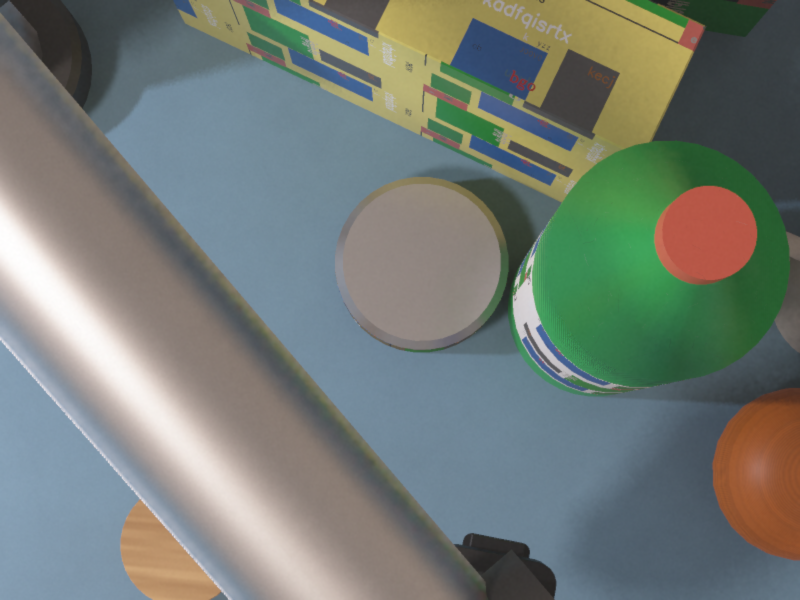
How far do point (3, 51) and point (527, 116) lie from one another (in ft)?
1.071

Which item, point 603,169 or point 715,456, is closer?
point 603,169

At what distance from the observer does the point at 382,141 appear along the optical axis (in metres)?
0.833

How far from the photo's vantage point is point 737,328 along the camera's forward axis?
1.876 feet

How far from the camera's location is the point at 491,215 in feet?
2.616

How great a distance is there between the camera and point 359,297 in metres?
0.791

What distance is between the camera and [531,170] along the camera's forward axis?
786mm

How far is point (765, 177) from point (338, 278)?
0.739 feet

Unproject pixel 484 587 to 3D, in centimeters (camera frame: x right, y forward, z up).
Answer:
(2.2, 42.0, -7.4)

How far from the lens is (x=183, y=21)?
2.751 feet

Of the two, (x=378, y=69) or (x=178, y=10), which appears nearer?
(x=378, y=69)

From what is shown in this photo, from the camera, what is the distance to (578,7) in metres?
0.660

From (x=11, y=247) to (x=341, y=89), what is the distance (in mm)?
447

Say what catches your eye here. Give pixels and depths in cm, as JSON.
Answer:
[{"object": "bottle", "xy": [650, 272], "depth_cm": 54.3}]

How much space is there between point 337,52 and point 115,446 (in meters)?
0.370

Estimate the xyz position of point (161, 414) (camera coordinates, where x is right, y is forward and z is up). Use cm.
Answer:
(-5.6, 38.6, -2.7)

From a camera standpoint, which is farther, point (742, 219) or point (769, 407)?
point (769, 407)

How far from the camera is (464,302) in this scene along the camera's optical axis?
2.595ft
